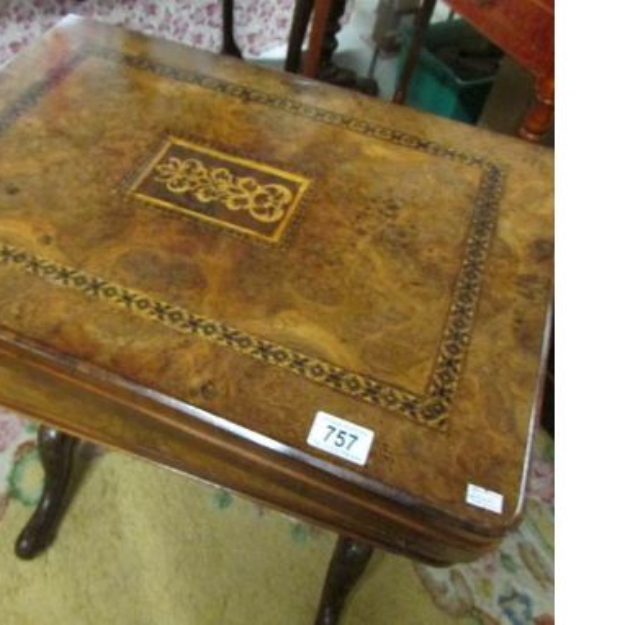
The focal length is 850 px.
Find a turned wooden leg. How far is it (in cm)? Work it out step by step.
Location: (51, 491)
Opposite edges: (33, 557), (62, 432)
Apparent span = √((62 − 33)² + (557 − 432)²) = 128 px
Real span ≈ 16.2 cm
Distance from the camera = focal length × real span / apparent span = 850 × 16.2 / 128 = 107.6 cm
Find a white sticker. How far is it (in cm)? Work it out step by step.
Location: (341, 437)
Opposite edges: (311, 426), (368, 450)
Apparent span = √((368 − 311)² + (450 − 426)²) = 62 px
Real span ≈ 5.1 cm
Distance from the camera = focal length × real span / apparent span = 850 × 5.1 / 62 = 69.9 cm
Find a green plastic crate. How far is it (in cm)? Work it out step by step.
Location: (442, 76)
Opposite edges: (431, 25), (460, 120)
Apparent span = √((460 − 431)² + (120 − 25)²) = 99 px
Real span ≈ 18.6 cm
Distance from the camera = focal length × real span / apparent span = 850 × 18.6 / 99 = 159.7 cm
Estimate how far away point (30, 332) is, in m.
0.739
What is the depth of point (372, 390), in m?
0.729
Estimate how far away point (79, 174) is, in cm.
88.1
